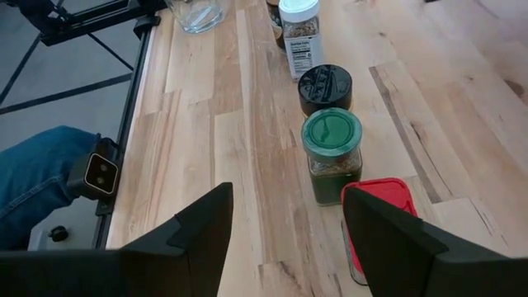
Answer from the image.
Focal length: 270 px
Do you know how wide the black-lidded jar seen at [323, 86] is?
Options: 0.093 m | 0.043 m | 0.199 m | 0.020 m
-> 0.043 m
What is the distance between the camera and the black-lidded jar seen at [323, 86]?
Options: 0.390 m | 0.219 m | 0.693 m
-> 0.219 m
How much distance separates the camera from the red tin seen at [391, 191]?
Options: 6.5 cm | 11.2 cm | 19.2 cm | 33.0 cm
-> 19.2 cm
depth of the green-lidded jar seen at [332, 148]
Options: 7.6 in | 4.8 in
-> 7.6 in
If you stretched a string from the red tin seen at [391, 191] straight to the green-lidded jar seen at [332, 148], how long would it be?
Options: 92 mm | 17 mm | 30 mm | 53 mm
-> 53 mm
